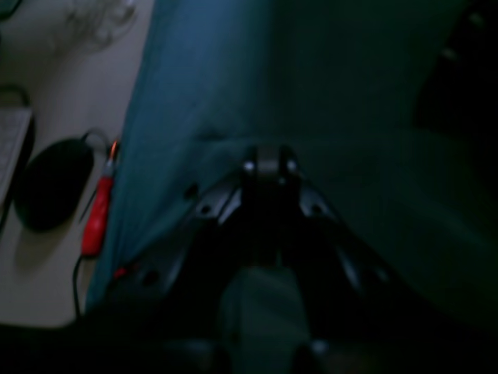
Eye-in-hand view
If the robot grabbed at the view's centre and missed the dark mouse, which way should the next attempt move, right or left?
left

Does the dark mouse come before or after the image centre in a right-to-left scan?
after

